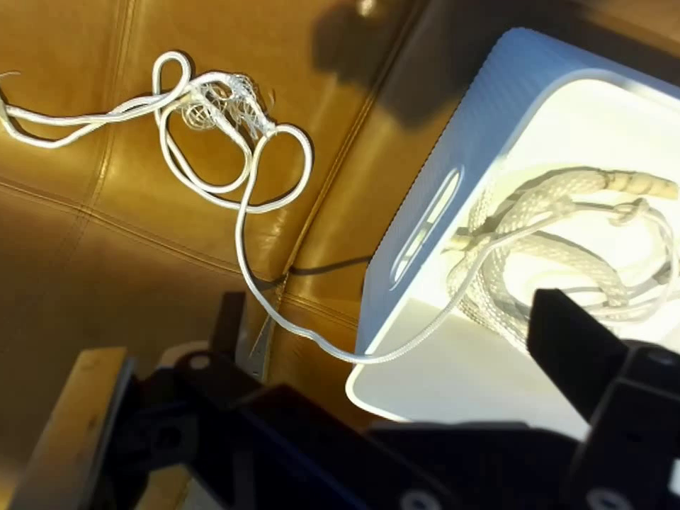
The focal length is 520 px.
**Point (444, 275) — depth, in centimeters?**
53.1 cm.

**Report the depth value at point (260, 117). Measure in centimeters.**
44.9 cm.

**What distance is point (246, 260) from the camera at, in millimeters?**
507 mm.

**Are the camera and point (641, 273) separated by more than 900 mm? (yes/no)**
No.

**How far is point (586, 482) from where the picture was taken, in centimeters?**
7.7 cm.

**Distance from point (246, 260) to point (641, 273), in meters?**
0.377 m.

